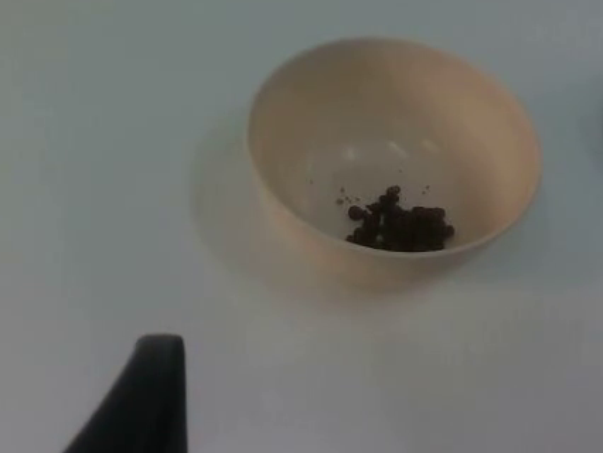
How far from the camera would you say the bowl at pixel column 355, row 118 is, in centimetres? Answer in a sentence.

The range from the camera to the bowl at pixel column 355, row 118 is 49.5 centimetres.

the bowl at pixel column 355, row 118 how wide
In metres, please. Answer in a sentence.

Measured across, the bowl at pixel column 355, row 118 comes to 0.144 metres.

